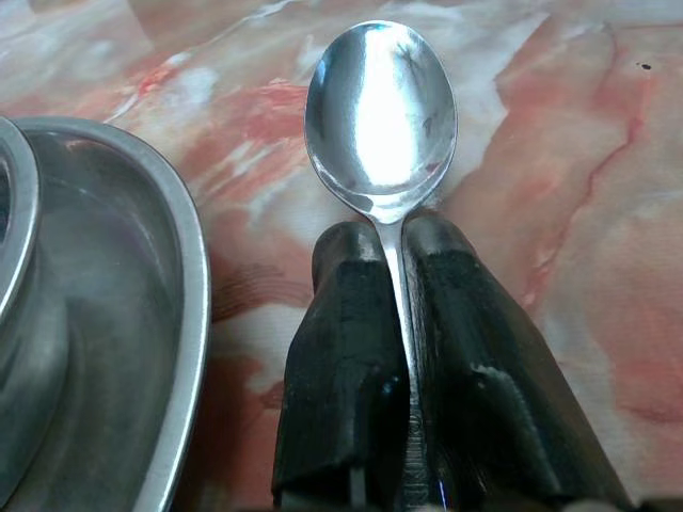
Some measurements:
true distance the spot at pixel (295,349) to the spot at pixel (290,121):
12.1 cm
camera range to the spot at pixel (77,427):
10.7 cm
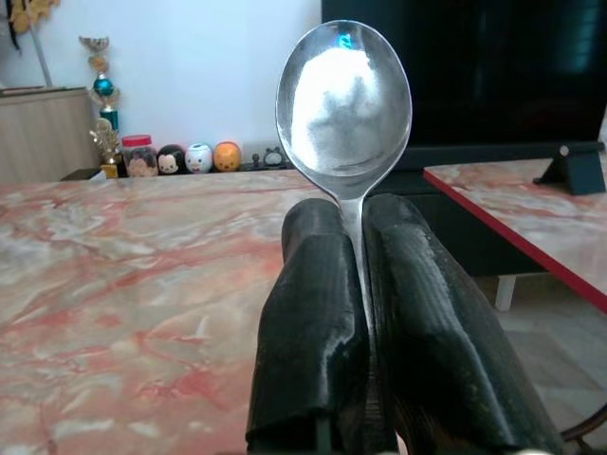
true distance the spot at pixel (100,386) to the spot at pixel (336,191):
27.0 cm
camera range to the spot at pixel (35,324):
35.8 cm
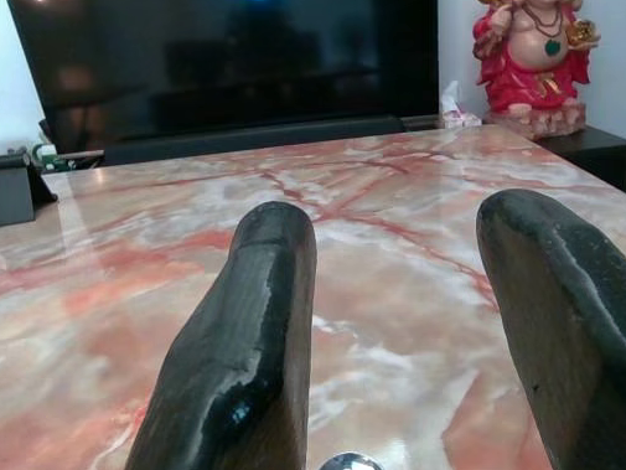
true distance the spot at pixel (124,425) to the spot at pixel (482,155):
55.1 cm
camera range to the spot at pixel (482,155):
66.1 cm
